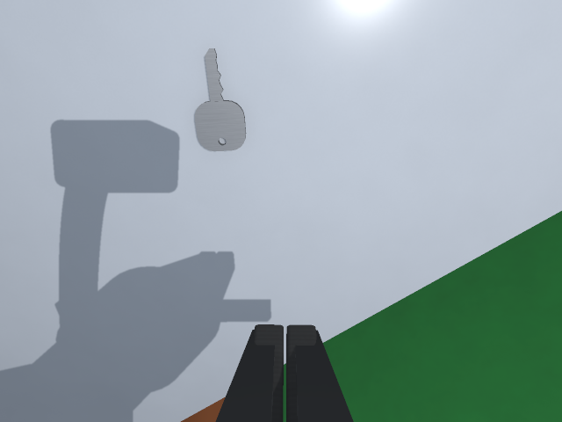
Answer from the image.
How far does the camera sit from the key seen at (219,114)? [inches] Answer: ~6.3 in
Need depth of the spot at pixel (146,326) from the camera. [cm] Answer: ~22.4 cm
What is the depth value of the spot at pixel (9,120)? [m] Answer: ~0.161 m
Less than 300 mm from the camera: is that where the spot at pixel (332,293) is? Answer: Yes
